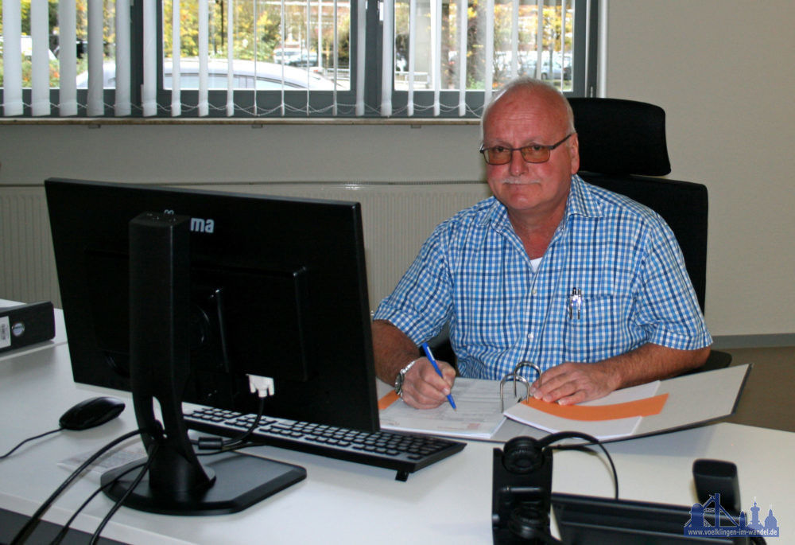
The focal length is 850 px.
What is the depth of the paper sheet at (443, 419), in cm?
140.7
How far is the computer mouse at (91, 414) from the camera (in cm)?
140.7
